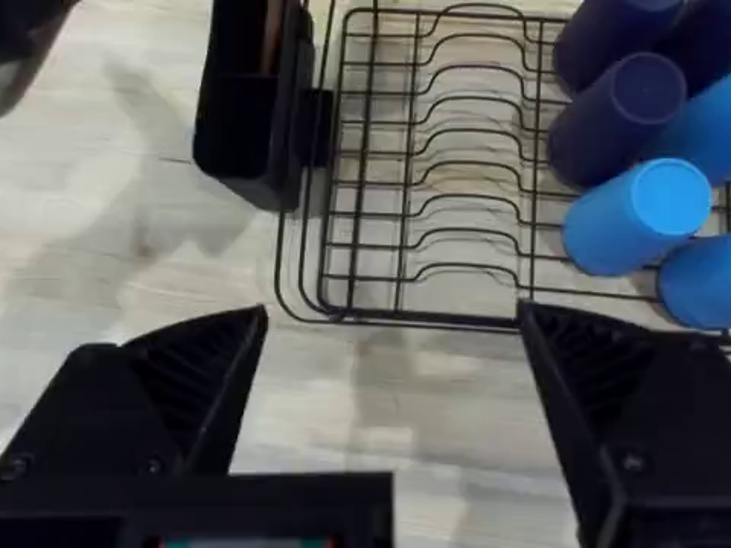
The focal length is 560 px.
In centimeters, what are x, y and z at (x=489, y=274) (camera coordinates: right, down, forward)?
(10.6, 0.1, 47.0)

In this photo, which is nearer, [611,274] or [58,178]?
[611,274]

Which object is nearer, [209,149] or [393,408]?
[209,149]

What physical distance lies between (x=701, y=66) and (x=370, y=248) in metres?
0.293

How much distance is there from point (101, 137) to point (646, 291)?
19.47 inches

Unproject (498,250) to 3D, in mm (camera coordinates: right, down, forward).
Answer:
(114, -20, 472)

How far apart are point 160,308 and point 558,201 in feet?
1.158

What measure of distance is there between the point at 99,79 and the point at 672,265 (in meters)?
0.521

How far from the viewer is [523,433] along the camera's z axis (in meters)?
0.450

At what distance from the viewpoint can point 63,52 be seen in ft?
1.716

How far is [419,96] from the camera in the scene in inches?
19.53

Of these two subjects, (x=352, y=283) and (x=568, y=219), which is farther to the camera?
(x=352, y=283)

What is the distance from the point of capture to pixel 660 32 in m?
0.381

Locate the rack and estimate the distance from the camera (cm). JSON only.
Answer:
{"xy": [440, 198], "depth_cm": 48.2}

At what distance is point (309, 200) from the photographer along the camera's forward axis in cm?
48.1

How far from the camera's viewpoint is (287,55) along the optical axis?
14.70 inches

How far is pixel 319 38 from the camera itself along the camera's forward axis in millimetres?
511

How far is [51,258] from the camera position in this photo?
0.494 m
